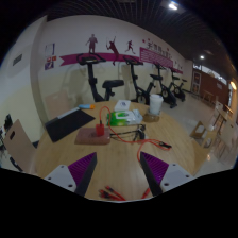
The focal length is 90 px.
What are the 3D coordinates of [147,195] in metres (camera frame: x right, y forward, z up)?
(0.089, 0.205, -0.241)

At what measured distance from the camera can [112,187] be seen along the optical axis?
0.238 metres

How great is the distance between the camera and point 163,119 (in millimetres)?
600

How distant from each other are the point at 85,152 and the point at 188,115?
3.158 meters

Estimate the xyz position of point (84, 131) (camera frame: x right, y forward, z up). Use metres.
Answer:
(-0.173, 0.440, -0.063)

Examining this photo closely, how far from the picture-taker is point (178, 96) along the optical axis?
3649 mm

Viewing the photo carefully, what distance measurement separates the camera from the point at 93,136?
41.2 cm

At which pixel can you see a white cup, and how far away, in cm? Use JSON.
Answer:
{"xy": [155, 102], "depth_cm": 54.3}

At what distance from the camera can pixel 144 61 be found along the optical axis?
2473mm

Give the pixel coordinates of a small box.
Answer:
[200,130]

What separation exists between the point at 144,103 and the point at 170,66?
3.220 metres

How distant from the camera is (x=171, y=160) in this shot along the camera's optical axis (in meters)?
0.314

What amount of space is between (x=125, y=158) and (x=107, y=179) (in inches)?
4.40

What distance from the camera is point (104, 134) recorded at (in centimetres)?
42.4

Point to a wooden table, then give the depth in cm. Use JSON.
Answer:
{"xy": [181, 154], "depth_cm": 33.3}

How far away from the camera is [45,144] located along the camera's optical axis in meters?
0.359

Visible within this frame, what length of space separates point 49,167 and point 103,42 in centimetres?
237.9

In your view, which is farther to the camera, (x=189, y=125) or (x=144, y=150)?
(x=189, y=125)

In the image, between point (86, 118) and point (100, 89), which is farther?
point (100, 89)

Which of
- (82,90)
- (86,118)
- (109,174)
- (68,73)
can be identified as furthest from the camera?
(82,90)
